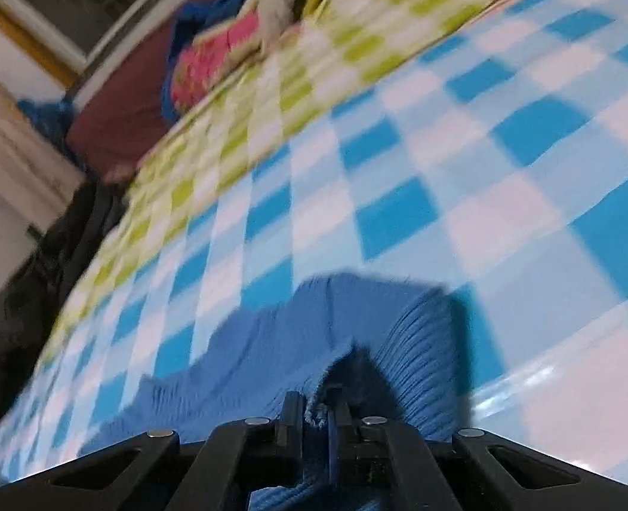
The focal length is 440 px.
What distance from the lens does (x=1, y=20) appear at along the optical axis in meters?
1.714

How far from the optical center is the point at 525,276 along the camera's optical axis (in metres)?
0.184

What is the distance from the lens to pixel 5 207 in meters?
2.100

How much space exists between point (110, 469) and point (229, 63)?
159.4 cm

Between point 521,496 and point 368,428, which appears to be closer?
point 521,496

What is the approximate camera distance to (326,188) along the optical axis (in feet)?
1.175

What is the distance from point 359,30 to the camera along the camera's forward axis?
60.0 centimetres

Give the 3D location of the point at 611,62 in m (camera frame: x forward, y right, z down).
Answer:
(0.229, 0.197, -0.134)

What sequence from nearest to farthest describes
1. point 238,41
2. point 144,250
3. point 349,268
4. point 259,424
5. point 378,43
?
point 259,424, point 349,268, point 378,43, point 144,250, point 238,41

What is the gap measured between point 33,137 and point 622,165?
8.086 feet

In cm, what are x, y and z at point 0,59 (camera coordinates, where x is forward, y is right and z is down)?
(181.4, -169.3, -111.5)

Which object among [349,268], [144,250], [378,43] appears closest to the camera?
[349,268]

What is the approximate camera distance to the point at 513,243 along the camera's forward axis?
0.200 meters

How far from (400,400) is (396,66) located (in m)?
0.393

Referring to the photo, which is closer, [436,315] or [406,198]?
[436,315]

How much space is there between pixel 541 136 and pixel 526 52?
0.125 metres

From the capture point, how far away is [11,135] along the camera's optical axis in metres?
1.876

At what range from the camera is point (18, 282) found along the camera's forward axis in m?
0.793

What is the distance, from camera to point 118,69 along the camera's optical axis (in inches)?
73.62

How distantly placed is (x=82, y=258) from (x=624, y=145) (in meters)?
0.948

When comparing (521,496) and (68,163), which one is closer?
(521,496)

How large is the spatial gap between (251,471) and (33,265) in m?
0.996

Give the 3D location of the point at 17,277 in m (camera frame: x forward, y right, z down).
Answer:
(0.815, -0.644, 0.032)
